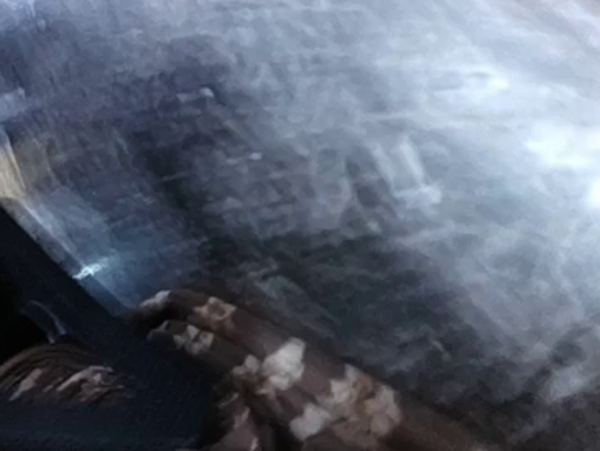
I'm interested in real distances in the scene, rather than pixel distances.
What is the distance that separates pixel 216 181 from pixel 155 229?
33 millimetres

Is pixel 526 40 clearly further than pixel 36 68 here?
No

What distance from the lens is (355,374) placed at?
0.235ft

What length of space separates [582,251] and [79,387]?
76mm

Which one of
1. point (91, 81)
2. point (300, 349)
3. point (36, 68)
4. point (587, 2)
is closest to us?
point (587, 2)

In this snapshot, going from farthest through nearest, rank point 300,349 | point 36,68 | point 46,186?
point 46,186 > point 36,68 > point 300,349

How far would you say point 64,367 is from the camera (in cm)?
8.6

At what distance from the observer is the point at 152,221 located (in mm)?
109

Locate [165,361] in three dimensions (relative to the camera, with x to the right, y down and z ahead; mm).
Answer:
(-21, 22, 86)

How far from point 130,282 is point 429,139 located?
109mm

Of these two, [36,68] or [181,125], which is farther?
[36,68]

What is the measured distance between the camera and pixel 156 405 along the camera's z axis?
0.263 ft

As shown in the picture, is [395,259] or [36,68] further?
[36,68]

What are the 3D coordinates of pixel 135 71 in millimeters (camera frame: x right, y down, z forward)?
(-27, -26, 89)

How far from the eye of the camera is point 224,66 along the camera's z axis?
6.8 centimetres

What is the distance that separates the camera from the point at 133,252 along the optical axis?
128 mm

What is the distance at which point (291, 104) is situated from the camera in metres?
0.061

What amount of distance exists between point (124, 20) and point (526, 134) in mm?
69

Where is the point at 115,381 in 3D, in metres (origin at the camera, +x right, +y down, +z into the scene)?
(-0.029, 0.025, 0.084)

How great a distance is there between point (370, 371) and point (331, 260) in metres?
0.015

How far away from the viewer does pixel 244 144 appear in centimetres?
7.2

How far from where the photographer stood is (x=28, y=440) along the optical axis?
0.076m

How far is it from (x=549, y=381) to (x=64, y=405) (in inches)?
2.77
